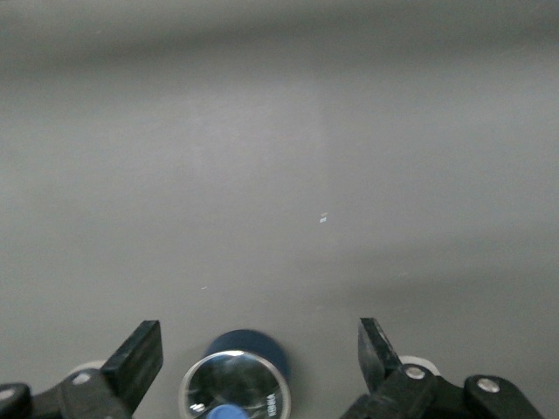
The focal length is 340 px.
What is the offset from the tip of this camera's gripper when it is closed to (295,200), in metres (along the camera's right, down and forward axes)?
(0.032, -0.083, 0.399)

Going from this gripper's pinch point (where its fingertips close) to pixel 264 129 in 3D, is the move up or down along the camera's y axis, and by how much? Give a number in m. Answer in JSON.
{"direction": "up", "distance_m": 0.199}

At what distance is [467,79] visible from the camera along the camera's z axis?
0.523m

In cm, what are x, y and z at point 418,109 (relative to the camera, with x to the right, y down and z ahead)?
(21.6, -16.4, 53.3)

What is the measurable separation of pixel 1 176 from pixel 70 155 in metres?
0.135

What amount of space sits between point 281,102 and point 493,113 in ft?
1.096

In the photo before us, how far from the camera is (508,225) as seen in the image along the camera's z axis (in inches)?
21.43

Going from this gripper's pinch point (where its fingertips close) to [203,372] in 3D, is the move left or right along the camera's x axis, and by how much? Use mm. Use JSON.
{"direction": "left", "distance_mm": 111}

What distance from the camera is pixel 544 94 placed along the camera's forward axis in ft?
1.697

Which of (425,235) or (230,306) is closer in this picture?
(425,235)

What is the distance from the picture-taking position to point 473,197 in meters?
0.543

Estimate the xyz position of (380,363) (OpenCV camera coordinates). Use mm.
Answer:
(34, 52, 116)

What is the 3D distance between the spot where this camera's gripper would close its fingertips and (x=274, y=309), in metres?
0.437

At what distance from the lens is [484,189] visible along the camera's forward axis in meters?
0.540

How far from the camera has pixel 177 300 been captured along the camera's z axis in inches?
23.54

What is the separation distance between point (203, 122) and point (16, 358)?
567mm

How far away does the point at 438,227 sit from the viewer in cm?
55.3

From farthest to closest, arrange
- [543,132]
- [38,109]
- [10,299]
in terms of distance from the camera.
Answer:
[10,299] > [38,109] > [543,132]

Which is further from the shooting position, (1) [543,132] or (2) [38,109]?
(2) [38,109]

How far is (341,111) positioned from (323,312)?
1.107 feet

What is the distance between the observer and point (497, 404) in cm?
9.0

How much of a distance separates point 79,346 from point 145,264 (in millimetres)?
209

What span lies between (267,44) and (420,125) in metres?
0.275

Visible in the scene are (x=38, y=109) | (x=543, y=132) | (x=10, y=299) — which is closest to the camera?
(x=543, y=132)

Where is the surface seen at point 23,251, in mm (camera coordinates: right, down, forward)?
(-468, 70, 606)

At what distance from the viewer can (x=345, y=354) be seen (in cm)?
59.0

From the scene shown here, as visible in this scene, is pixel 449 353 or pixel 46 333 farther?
pixel 46 333
